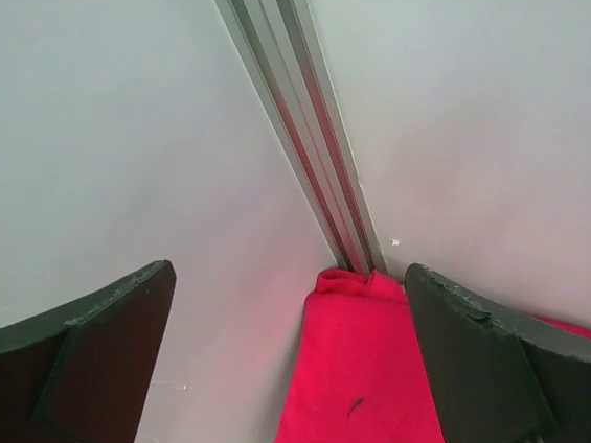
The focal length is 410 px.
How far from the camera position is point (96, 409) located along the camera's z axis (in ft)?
0.310

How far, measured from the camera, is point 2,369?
0.210 ft

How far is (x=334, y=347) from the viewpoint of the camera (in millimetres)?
339

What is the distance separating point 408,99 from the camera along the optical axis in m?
0.205

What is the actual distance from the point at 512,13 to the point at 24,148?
0.181 metres

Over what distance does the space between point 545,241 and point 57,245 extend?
0.256 meters

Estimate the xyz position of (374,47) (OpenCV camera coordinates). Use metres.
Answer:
(0.037, -0.082, 0.191)

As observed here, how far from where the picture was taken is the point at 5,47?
13.1 cm

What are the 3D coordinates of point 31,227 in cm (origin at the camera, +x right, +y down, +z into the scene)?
(-9.9, 0.2, 15.1)

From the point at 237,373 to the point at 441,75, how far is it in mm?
238

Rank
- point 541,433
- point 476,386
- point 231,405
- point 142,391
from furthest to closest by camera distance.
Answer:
point 231,405 → point 142,391 → point 476,386 → point 541,433

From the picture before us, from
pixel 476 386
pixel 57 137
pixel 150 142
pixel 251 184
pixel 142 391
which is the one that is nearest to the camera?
pixel 476 386

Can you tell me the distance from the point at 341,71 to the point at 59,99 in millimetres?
135

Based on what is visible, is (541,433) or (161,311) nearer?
(541,433)

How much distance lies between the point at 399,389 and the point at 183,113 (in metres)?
0.253

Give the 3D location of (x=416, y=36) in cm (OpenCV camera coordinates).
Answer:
(5.2, -7.9, 17.4)

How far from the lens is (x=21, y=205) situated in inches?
5.74

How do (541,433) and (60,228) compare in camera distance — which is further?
(60,228)

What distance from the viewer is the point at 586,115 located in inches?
6.40

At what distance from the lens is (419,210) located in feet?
0.940

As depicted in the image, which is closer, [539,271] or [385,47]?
[385,47]

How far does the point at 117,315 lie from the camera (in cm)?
10.4
